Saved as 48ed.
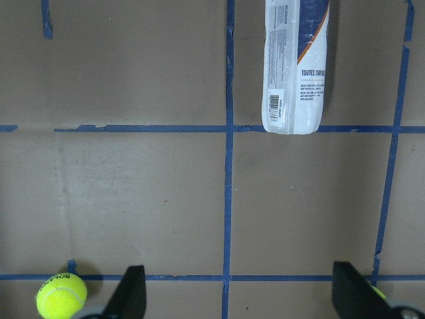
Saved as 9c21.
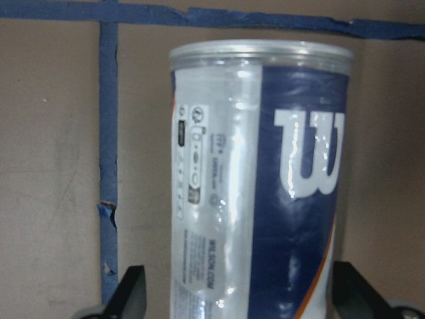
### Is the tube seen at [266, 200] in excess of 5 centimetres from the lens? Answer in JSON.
{"estimate": true}

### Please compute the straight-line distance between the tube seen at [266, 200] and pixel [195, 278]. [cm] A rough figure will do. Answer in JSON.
{"estimate_cm": 4}

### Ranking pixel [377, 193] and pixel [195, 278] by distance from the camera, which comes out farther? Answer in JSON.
{"estimate": "pixel [377, 193]"}

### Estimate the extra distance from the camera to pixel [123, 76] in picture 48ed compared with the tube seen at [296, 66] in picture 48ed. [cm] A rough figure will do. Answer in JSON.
{"estimate_cm": 7}

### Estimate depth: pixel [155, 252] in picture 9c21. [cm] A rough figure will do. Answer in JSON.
{"estimate_cm": 19}

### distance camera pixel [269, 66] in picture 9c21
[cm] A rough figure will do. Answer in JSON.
{"estimate_cm": 10}

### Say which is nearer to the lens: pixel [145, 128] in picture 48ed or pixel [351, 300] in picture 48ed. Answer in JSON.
{"estimate": "pixel [351, 300] in picture 48ed"}

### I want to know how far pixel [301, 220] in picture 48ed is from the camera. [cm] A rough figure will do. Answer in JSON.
{"estimate_cm": 47}

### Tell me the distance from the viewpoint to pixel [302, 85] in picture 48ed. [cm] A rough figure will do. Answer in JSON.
{"estimate_cm": 35}

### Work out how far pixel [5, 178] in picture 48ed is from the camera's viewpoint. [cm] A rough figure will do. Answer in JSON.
{"estimate_cm": 45}

